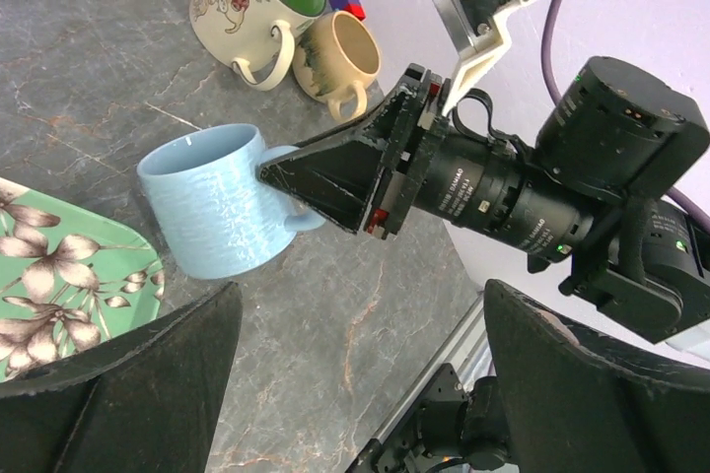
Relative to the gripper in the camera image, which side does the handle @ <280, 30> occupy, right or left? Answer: Left.
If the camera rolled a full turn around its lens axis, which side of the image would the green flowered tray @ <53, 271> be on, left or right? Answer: Left.
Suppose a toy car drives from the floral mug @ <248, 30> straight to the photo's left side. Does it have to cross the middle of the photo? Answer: No.
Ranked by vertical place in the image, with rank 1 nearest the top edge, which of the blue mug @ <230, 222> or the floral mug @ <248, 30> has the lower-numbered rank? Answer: The floral mug.
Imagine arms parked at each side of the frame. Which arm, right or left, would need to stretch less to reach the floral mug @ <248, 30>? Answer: Left.
